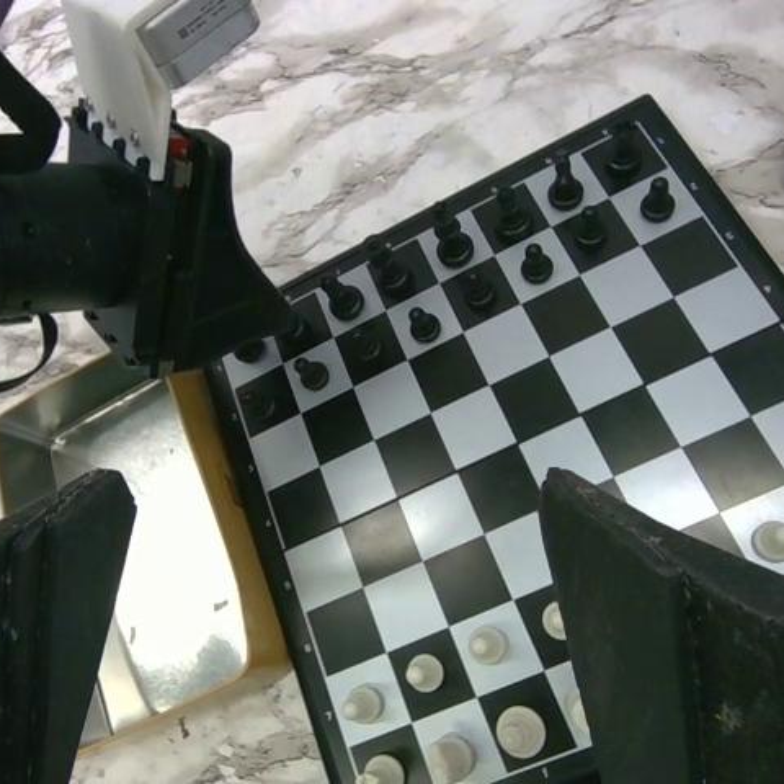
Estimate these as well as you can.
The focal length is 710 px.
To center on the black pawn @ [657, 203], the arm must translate right.
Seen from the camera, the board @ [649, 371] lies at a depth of 12.8 inches.
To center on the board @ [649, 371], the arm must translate right.
